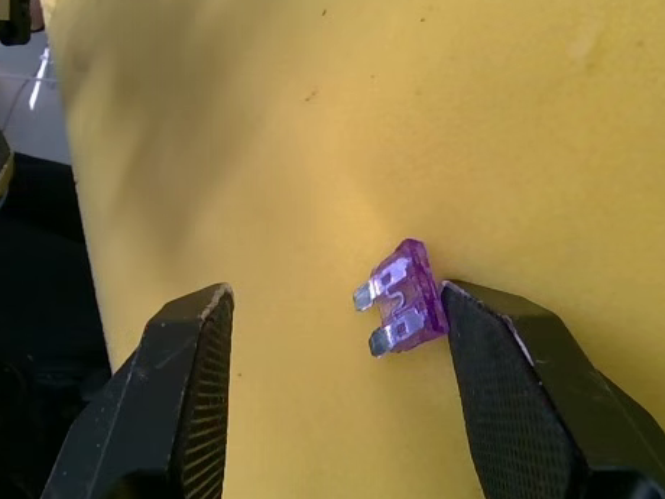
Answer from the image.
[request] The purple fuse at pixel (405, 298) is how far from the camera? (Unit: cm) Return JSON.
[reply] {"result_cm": 10.7}
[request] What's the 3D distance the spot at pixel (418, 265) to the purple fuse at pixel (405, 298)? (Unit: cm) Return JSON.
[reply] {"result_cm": 0.7}
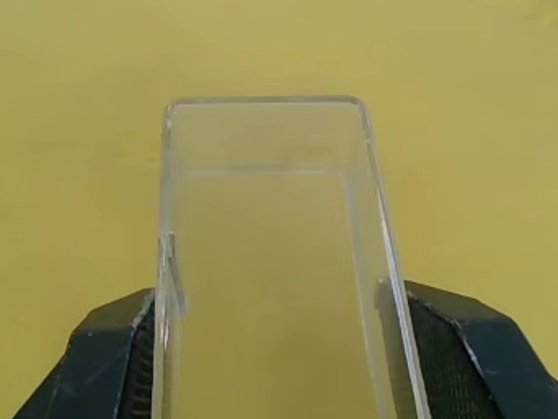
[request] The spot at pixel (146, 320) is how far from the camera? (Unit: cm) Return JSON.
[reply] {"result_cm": 8.0}
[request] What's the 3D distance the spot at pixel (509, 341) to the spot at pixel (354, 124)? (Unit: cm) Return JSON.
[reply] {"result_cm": 5.3}
